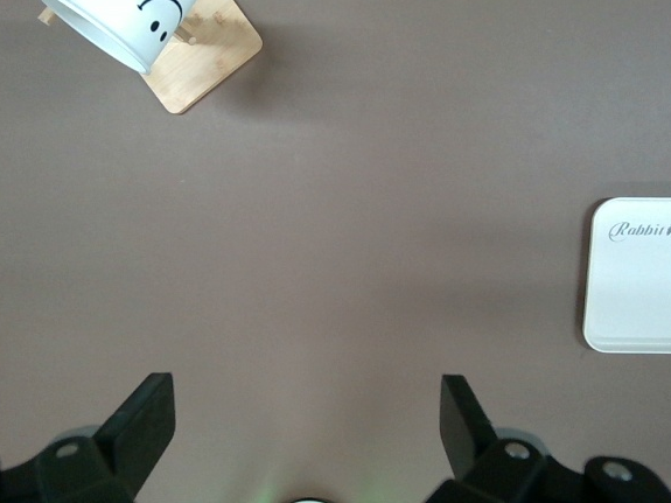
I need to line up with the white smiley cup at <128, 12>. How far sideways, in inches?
5.7 inches to the left.
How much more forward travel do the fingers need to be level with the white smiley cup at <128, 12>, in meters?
0.189 meters.
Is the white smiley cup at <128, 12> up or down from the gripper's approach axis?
Up.
